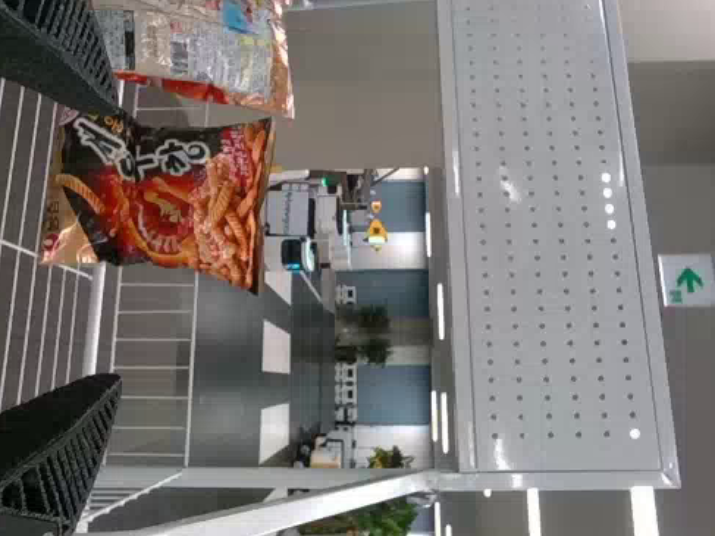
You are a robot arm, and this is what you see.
Input: Judge whether the spot at (563, 475) lies more than 25 centimeters away from the camera.
Output: Yes
Input: Is the spot at (460, 184) less than 20 centimeters from the camera?
Output: No
Input: Kindly provide the distance between the spot at (460, 184) and the spot at (369, 77). Report lengths in cm. Round it. Number only.
Output: 125
